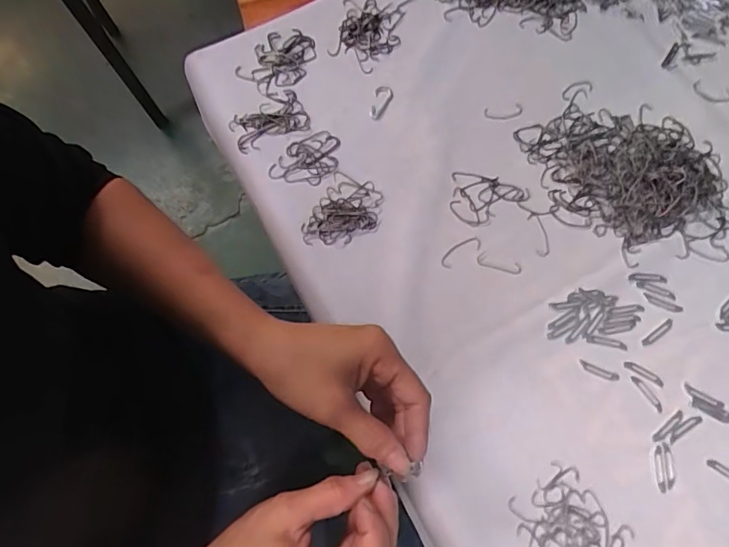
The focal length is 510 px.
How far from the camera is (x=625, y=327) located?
0.430 meters

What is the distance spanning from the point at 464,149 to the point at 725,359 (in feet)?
0.934

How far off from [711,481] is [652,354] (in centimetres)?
10.3

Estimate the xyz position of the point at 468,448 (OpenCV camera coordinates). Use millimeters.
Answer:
(83, 140, 406)

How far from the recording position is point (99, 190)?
351 millimetres

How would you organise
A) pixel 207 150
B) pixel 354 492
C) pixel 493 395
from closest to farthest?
pixel 354 492 → pixel 493 395 → pixel 207 150

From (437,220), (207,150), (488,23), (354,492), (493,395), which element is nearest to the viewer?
(354,492)

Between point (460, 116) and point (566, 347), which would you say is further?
point (460, 116)

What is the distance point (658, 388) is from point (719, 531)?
11.0cm

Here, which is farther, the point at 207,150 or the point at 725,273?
the point at 207,150

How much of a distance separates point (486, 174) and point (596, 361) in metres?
0.188

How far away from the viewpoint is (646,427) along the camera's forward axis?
1.332ft

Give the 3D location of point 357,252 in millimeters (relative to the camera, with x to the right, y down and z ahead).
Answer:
(-7, -19, 451)

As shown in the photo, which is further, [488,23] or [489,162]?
[488,23]

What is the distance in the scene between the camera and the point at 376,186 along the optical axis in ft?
1.520

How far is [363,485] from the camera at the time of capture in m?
0.298

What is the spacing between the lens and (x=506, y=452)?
40.5 centimetres

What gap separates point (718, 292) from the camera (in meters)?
0.436

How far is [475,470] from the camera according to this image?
402 millimetres

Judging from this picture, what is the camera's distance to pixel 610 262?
0.445 meters

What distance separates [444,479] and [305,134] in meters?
0.328

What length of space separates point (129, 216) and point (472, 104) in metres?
0.330

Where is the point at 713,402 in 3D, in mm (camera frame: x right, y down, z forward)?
(283, 104, 411)
